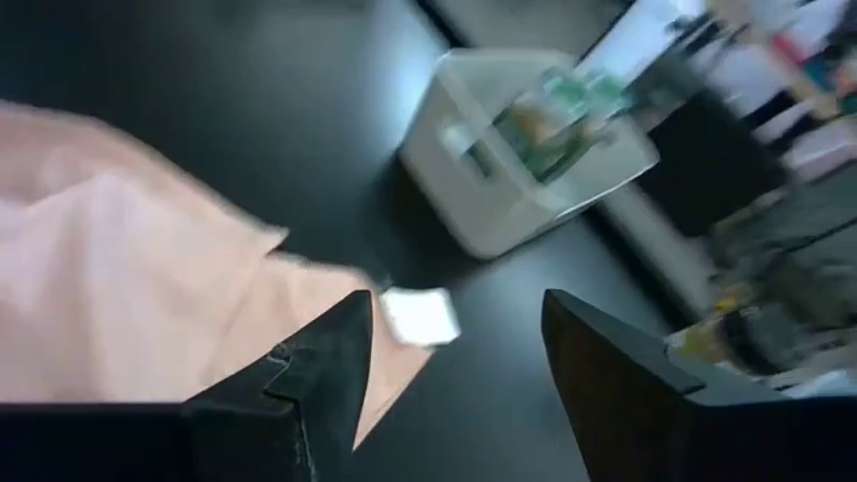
Give the along-axis distance from the fingertip plane to the white bin seen at x=498, y=208. 185 millimeters
Depth to the cloth seen at x=153, y=296, please. 190 millimeters
What lateral correction lines the TCP up with the white bin seen at x=498, y=208? right 38 millimeters
Relative to my fingertips, how far to the side is the cloth seen at x=153, y=296? left 131 millimeters
